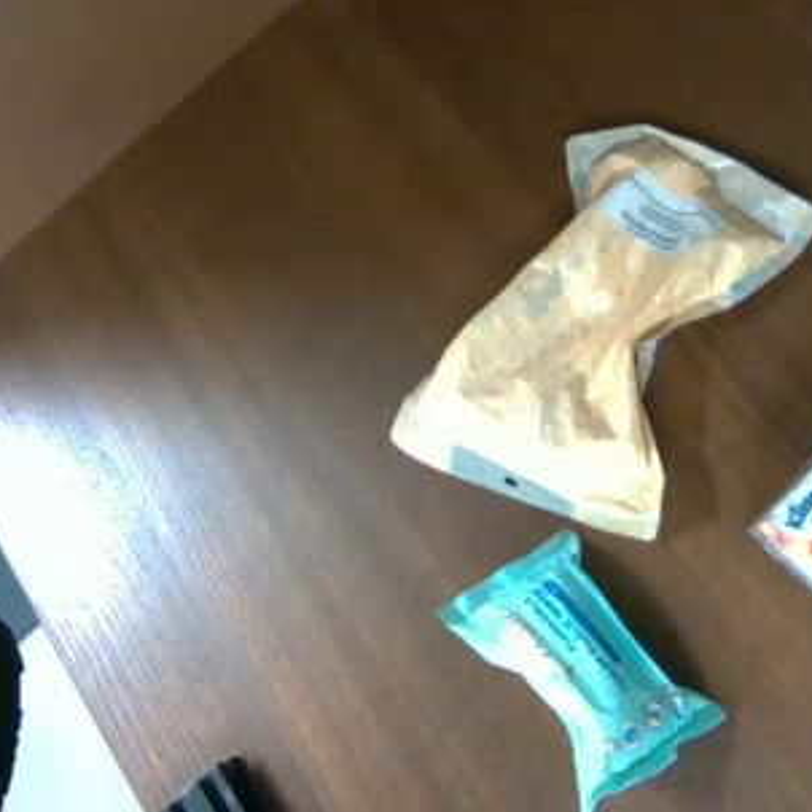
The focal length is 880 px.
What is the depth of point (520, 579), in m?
0.425
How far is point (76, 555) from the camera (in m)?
0.511
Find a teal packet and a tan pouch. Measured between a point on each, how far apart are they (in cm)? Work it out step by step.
Teal packet: at (533, 617), depth ≈ 40.8 cm
Tan pouch: at (520, 418), depth ≈ 44.2 cm
Gap in the image plane ≈ 9.1 cm
Depth gap = 44.2 − 40.8 = 3.4 cm
Distance = √(gap in the image plane² + depth gap²) = √(9.1² + 3.4²) = 9.7 cm
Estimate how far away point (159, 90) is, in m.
0.557
